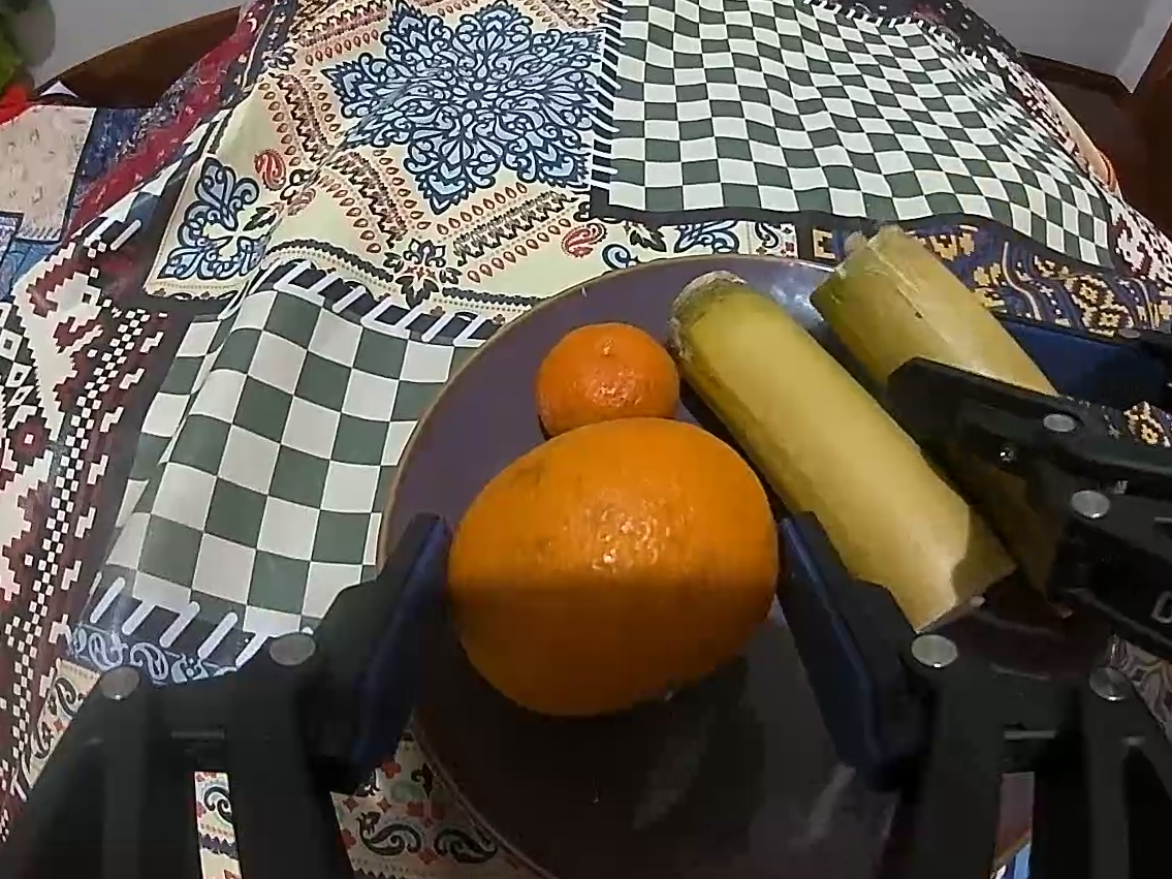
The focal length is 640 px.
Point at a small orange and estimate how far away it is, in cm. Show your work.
Location: (607, 371)
Edge pixels: (536, 386), (673, 363)
Size in pixels = √((673 − 536)² + (386 − 363)²) = 139 px
Actual size ≈ 3.5 cm
Distance from the camera = focal length × actual size / size in pixels = 640 × 3.5 / 139 = 16.1 cm
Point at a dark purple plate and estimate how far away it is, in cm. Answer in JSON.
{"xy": [705, 814], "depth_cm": 10.4}
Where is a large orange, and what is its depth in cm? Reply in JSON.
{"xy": [613, 566], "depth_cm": 9.1}
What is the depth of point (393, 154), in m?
0.219
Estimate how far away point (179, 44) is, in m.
0.508
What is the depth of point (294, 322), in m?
0.167
